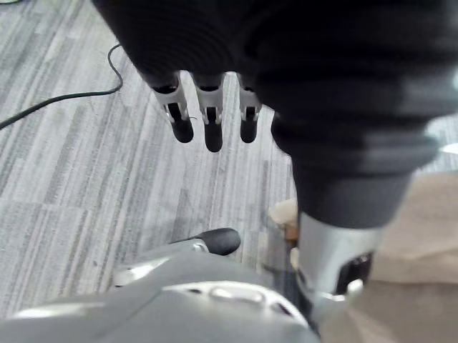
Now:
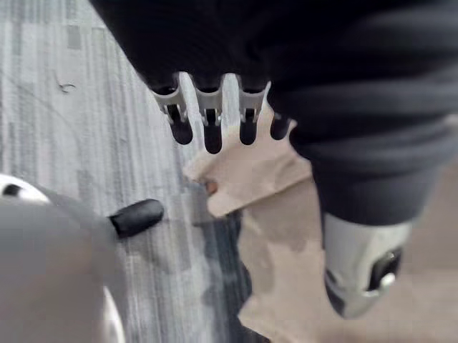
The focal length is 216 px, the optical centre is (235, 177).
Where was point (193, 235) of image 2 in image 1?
[262, 277]
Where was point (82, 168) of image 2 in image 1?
[185, 187]
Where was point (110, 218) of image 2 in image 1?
[195, 237]
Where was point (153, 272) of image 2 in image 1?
hidden
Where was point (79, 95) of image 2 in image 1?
[198, 127]
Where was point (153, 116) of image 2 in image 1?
[251, 153]
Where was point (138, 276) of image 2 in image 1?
hidden
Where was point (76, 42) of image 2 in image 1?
hidden
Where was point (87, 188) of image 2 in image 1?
[184, 205]
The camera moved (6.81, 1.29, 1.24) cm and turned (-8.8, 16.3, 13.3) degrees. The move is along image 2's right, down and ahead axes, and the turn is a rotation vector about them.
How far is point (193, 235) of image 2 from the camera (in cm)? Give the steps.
In image 1: (262, 277)
Lens distortion: small
Without the rotation = (262, 277) rotated by (8.8, -16.3, -13.3) degrees = (218, 237)
Shift in x = 218 - 193 = 25 px
Pixels from centre = 218 - 235 = -17 px
Depth = (focal length * move right - pixels from centre * move ahead) / shift = (216 * 6.81 - (-17) * 1.24) / 25 = (1470.96 - (-21.08)) / 25 = 1492.04 / 25 = 59.7 cm
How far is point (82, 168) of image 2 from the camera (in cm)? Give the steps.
In image 1: (185, 187)
Lens distortion: small
Without the rotation = (185, 187) rotated by (8.8, -16.3, -13.3) degrees = (114, 173)
Shift in x = 114 - 82 = 32 px
Pixels from centre = 114 - 235 = -121 px
Depth = (focal length * move right - pixels from centre * move ahead) / shift = (216 * 6.81 - (-121) * 1.24) / 32 = (1470.96 - (-150.04)) / 32 = 1621 / 32 = 50.7 cm
